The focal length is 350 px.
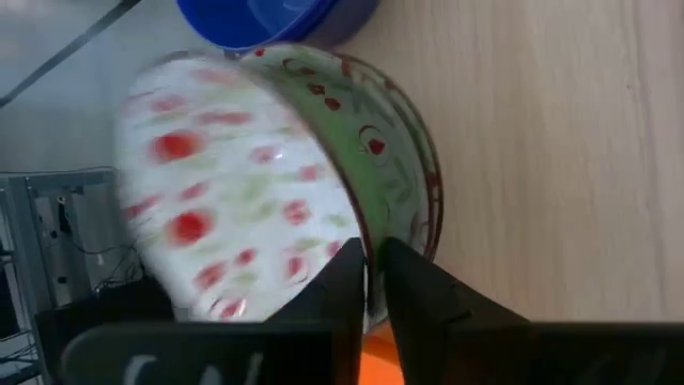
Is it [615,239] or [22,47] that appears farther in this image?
[22,47]

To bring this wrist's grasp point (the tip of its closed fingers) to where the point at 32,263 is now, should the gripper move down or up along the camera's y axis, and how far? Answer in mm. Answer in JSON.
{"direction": "down", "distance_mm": 326}

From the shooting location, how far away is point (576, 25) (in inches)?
5.40

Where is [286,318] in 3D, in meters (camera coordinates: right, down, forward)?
(-0.010, 0.021, 0.060)

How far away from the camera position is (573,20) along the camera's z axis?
13.7cm

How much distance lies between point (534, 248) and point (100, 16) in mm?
2776

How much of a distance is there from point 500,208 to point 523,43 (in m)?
0.072

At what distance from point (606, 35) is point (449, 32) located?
6.2 cm

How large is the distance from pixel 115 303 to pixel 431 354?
86.80 inches

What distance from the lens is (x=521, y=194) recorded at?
155 millimetres

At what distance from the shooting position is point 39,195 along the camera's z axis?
6.179 ft

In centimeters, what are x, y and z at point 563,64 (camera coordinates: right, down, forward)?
(9.0, -5.4, 14.1)

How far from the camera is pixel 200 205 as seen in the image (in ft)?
0.494

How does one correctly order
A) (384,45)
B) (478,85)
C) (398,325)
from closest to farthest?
(398,325) < (478,85) < (384,45)

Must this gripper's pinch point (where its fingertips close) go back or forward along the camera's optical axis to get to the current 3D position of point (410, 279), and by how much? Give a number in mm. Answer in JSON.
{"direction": "back", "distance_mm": 33}

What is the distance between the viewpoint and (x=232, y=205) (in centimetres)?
15.1

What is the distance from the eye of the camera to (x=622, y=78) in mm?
132

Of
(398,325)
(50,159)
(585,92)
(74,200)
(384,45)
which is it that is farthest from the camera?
(50,159)

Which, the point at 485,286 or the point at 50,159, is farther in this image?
the point at 50,159

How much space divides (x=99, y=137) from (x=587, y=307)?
9.296ft

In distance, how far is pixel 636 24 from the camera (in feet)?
0.421

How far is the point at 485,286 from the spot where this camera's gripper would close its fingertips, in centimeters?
8.6

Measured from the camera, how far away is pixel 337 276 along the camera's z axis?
0.254 feet

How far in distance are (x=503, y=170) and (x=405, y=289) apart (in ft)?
0.340

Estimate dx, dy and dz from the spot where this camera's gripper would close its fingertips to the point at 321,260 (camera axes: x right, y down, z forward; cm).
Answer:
(-2.0, 0.7, 3.2)

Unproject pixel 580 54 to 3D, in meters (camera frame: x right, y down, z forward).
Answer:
(0.095, -0.057, 0.137)
